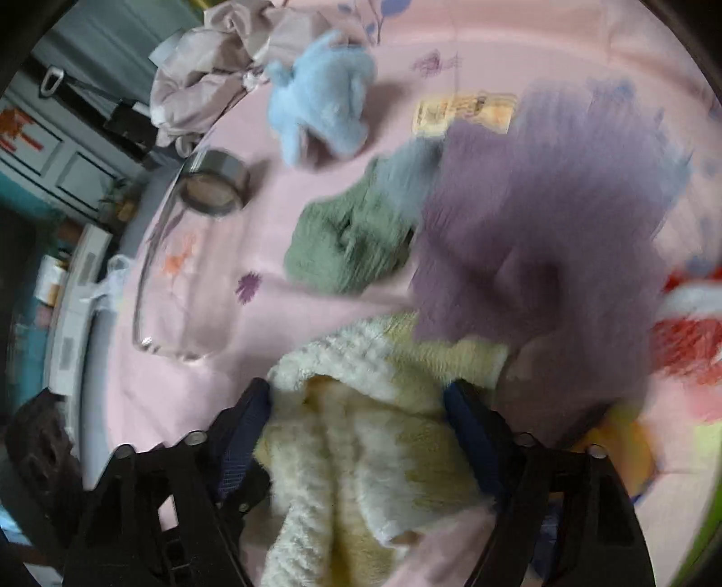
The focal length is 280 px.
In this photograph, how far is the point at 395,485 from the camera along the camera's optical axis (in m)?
0.079

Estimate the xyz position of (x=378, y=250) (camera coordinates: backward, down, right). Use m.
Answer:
(-0.123, -0.026, 0.009)

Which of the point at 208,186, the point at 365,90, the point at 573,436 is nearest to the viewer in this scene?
the point at 573,436

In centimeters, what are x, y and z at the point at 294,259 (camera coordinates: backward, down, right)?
(-15.1, -2.7, -3.6)

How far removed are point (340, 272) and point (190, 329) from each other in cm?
15.8

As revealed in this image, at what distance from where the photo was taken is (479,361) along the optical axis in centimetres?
10.4

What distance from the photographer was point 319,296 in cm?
16.0

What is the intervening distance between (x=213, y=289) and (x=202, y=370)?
0.065 meters

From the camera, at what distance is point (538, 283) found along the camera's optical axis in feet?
0.301

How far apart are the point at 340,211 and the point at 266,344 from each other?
91mm

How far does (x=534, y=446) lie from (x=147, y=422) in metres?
0.286

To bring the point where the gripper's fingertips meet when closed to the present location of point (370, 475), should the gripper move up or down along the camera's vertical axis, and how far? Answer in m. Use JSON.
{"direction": "down", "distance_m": 0.023}

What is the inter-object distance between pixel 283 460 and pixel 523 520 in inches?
3.65

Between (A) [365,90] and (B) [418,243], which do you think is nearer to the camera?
(B) [418,243]

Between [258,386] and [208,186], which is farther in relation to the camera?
[208,186]

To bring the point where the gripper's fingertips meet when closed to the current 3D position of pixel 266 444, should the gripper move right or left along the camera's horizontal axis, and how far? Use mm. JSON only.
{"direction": "left", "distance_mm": 42}

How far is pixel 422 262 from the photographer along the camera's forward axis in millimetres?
105

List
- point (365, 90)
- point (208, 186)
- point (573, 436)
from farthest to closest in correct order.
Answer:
point (208, 186) > point (365, 90) > point (573, 436)

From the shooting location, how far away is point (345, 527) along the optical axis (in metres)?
0.083

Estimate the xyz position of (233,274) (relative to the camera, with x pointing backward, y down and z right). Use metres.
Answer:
(-0.196, -0.026, -0.095)

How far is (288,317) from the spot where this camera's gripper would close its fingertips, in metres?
0.064

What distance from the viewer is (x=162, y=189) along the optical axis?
1.367 meters

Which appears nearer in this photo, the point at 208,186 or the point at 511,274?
the point at 511,274

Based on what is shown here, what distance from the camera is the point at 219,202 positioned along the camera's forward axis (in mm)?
217

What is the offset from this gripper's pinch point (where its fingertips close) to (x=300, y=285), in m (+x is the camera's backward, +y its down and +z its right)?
(-0.038, -0.051, -0.037)

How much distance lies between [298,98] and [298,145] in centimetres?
3.4

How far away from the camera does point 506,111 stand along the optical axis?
0.400 feet
